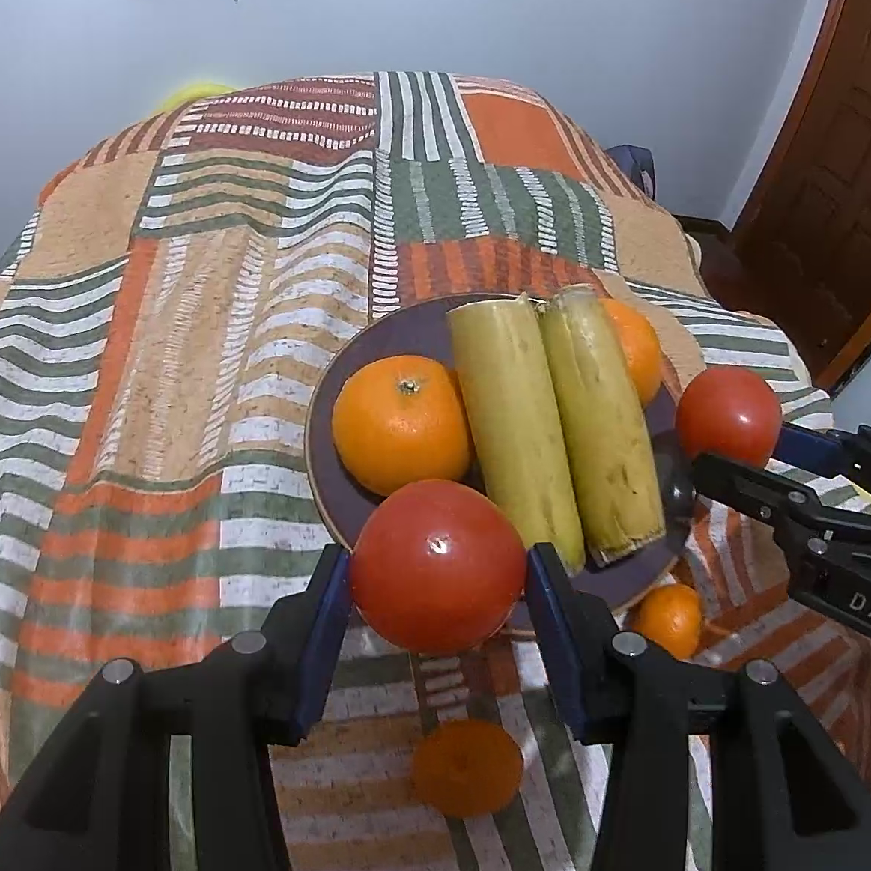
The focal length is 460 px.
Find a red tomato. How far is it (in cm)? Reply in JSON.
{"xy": [437, 565], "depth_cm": 10.8}
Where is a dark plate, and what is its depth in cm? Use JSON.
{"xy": [367, 344], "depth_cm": 24.7}
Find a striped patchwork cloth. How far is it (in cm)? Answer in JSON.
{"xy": [141, 330], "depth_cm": 24.4}
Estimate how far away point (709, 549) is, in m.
0.21
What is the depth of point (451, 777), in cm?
12.2
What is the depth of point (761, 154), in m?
1.42
